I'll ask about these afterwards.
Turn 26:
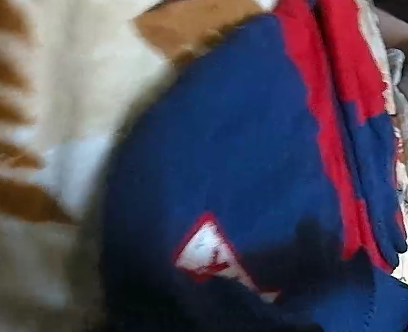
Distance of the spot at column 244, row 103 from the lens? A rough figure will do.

The spot at column 244, row 103 sits about 164 mm away.

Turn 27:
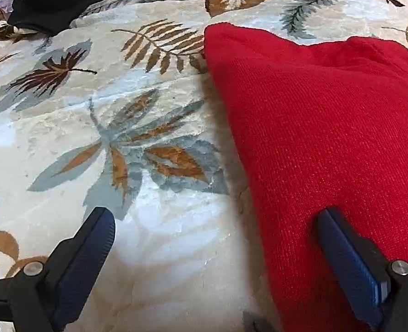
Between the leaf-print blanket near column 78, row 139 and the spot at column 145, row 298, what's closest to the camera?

The spot at column 145, row 298, I think.

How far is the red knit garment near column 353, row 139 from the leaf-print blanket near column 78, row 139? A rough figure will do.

About 218 mm.

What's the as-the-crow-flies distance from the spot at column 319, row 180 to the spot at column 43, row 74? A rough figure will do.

Straight line: 350 mm.

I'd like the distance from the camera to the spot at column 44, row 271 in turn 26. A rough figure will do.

100 mm from the camera.

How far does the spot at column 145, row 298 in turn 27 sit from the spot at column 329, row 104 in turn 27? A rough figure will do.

Estimated: 152 mm.

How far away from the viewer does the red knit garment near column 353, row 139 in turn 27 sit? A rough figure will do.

That's 127 mm.

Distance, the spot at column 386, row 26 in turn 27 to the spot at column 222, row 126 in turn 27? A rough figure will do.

Straight line: 311 mm.

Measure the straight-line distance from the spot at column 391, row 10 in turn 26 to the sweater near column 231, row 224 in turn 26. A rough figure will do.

approx 647 mm

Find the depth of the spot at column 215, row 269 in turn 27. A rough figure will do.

158 mm, roughly.

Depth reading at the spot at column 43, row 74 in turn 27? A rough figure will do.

I'd say 314 mm.

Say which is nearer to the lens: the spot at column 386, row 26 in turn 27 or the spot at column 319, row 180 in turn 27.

The spot at column 319, row 180 in turn 27, it seems.

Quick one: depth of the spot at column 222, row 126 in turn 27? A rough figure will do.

Looks like 232 mm.

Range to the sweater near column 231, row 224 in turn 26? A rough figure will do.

The sweater near column 231, row 224 in turn 26 sits about 154 mm away.

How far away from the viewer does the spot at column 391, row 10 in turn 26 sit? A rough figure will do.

That's 563 mm.

